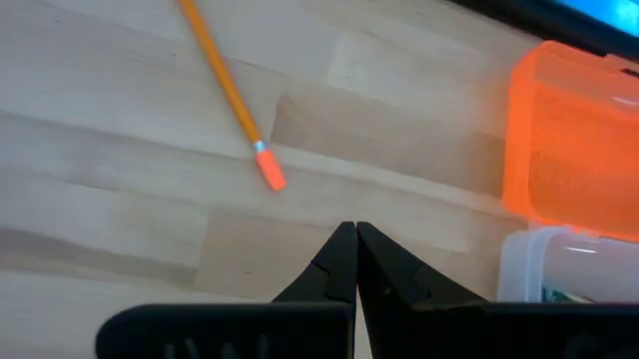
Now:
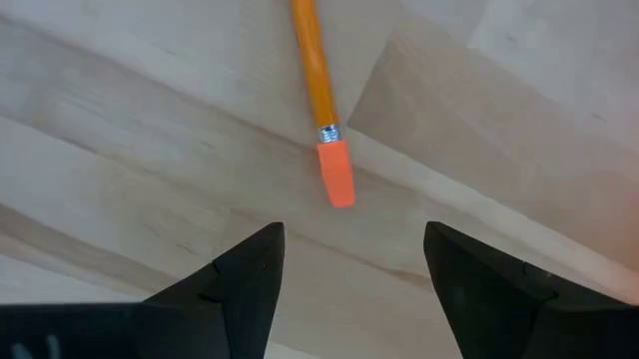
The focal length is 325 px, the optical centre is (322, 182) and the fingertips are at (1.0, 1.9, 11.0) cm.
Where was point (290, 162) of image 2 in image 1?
[240, 171]
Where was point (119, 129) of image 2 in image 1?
[131, 173]
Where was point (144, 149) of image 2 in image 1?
[148, 182]
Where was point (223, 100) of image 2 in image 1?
[193, 143]
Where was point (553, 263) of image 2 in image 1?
[426, 198]
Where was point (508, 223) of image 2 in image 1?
[388, 180]
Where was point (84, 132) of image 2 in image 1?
[109, 180]
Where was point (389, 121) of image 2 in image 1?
[297, 136]
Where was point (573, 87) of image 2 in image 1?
[396, 94]
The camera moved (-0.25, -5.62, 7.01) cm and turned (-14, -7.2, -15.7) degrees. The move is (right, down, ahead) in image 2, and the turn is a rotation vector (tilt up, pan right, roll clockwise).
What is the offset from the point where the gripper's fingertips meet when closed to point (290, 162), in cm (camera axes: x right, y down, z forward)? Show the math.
Same point in image 1: (240, 171)
Lens distortion: small
With the camera's turn undone = (240, 171) rotated by (14, 7.2, 15.7) degrees = (296, 74)
Disparity in y = 74 - 162 = -88 px
Pixels from centre = 74 - 182 = -108 px
Depth = (focal length × move down - pixels from centre × move ahead) / disparity = (325 × (-5.62) - (-108) × 7.01) / (-88) = (-1826.5 - (-757.08)) / (-88) = -1069.42 / (-88) = 12.2 cm
Right of the camera = (x - centre x) × depth / focal length = (290 - 322) × 12.2 / 325 = -1.2 cm
Down from the camera = (y - centre y) × depth / focal length = (162 - 182) × 12.2 / 325 = -0.8 cm
From the fingertips = (right, down, depth) - fingertips = (-1.2, -0.8, 12.2) - (1.0, 1.9, 11.0) = (-2.2, -2.7, 1.2) cm
Between the fingers? no
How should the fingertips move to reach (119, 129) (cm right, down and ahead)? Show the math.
Same point in image 1: (131, 173)
Lens distortion: small
With the camera's turn undone = (131, 173) rotated by (14, 7.2, 15.7) degrees = (193, 49)
Disparity in y = 49 - 129 = -80 px
Pixels from centre = 49 - 182 = -133 px
Depth = (focal length × move down - pixels from centre × move ahead) / disparity = (325 × (-5.62) - (-133) × 7.01) / (-80) = (-1826.5 - (-932.33)) / (-80) = -894.17 / (-80) = 11.2 cm
Right of the camera = (x - centre x) × depth / focal length = (119 - 322) × 11.2 / 325 = -7.0 cm
Down from the camera = (y - centre y) × depth / focal length = (129 - 182) × 11.2 / 325 = -1.8 cm
From the fingertips = (right, down, depth) - fingertips = (-7.0, -1.8, 11.2) - (1.0, 1.9, 11.0) = (-8.0, -3.7, 0.2) cm
Between the fingers? no
